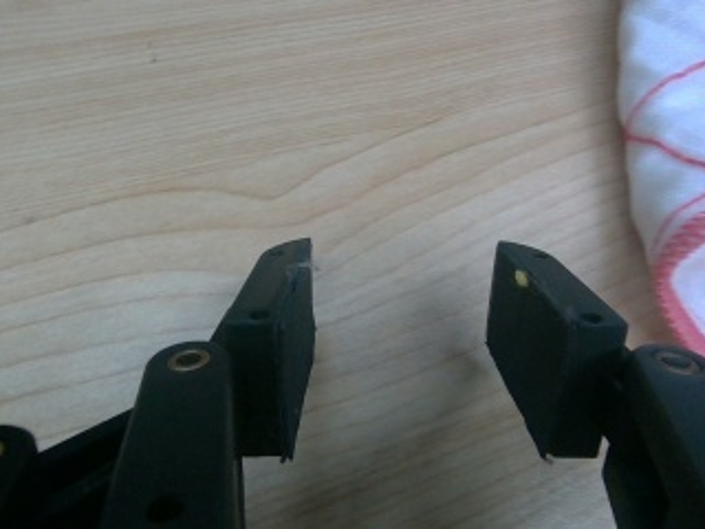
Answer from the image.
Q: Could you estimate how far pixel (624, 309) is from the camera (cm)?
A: Its depth is about 11.7 cm.
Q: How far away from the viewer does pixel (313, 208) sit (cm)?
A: I'd estimate 13.2 cm.
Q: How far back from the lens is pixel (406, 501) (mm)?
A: About 96 mm.
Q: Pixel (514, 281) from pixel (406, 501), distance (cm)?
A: Roughly 5.0 cm.
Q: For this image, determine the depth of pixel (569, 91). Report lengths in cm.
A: Somewhere near 15.6 cm.
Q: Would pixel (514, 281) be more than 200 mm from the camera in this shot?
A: no
